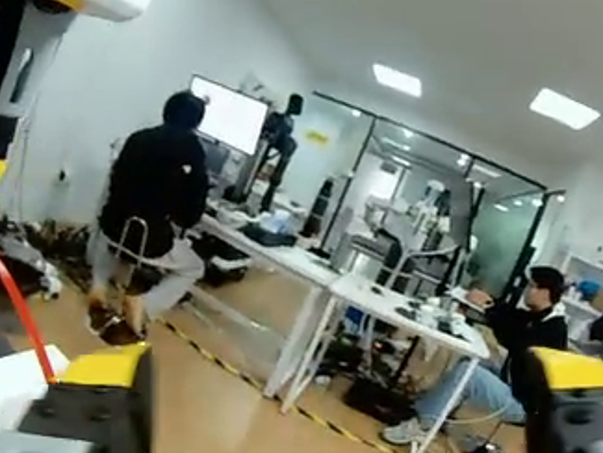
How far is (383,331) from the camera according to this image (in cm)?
316.0

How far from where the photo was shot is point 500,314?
187.6 cm

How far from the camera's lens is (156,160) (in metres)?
1.650

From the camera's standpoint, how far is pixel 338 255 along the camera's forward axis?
2.108 m

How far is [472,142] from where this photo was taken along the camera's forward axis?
556.4 cm

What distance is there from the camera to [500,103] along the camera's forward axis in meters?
3.565

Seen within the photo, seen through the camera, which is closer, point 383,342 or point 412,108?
point 383,342

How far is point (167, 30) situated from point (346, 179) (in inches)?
131.68

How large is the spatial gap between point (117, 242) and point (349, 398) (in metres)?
1.565

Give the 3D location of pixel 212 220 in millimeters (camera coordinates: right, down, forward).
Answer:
(-468, -29, 2021)

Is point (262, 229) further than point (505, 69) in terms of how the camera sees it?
No

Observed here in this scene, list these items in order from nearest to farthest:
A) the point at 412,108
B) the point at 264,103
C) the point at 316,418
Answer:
1. the point at 316,418
2. the point at 264,103
3. the point at 412,108

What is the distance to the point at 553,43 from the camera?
79.56 inches

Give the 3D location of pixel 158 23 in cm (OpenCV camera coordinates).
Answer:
(-122.1, -162.3, 275.7)

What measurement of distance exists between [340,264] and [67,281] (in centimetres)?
166.5

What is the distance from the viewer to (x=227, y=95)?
2.347m

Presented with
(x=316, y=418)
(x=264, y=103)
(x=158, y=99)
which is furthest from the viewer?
(x=158, y=99)

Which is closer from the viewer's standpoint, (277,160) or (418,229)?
(418,229)

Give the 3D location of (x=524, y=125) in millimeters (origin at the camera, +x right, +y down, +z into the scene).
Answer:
(2500, -1103, 3789)

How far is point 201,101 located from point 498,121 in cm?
378.0

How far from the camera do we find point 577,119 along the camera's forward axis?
9.468 ft

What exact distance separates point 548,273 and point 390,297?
2.938 feet

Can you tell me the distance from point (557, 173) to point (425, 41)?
315.1 cm
